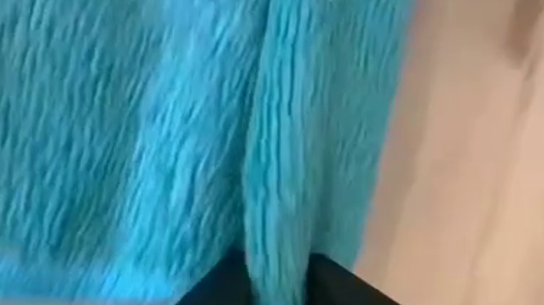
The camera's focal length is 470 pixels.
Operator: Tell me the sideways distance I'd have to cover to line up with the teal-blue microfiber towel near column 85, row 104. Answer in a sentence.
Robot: The side offset from the fingertips to the teal-blue microfiber towel works out to 44mm left.
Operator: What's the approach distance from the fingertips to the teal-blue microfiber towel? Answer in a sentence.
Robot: The forward offset of the teal-blue microfiber towel from the gripper's fingertips along the tool axis is 6mm.
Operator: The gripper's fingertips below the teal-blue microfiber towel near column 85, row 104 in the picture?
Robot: Yes.
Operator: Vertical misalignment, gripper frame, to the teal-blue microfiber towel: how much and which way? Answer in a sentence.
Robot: Relative to where the jaws point in the wrist view, the teal-blue microfiber towel is 39mm up.
